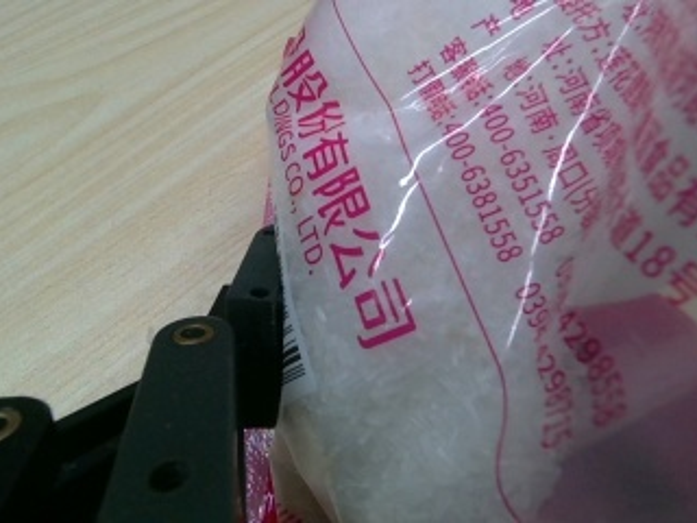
- what is distance of the spot at <247, 223> to the camera
- around 13.0 cm
- How far does the spot at <316, 212> lie from the point of view of this shot?
- around 6.5 cm
- distance from camera to the spot at <308, 415>?
- around 6.1 cm
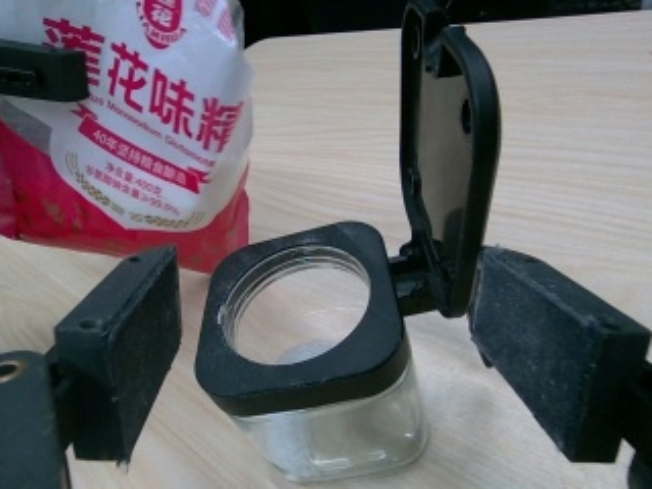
- what is distance of the spot at <194, 47> to the camera
- around 18.0 cm
- How far does the spot at <518, 221> lie from the point of view of this shot?
- around 27.8 cm
- distance from camera to the spot at <400, 206>?
- around 31.4 cm
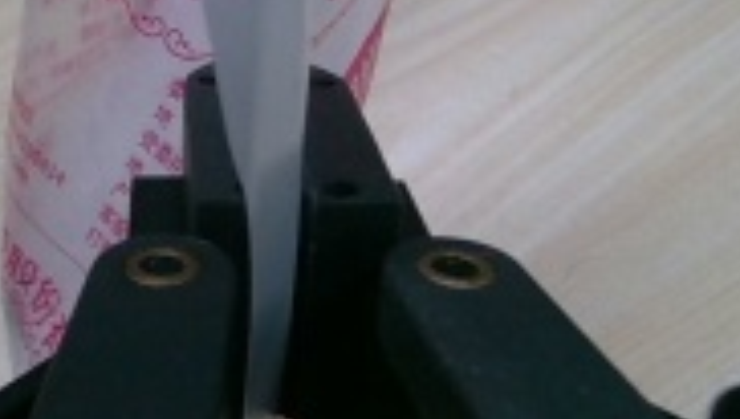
- what is distance of the spot at <701, 10> to the camera
- around 27.6 cm
- How far does the spot at <611, 6> lie from the point of view of this shot?
- around 27.6 cm
- distance from camera to the spot at <656, 152>?
- around 25.0 cm
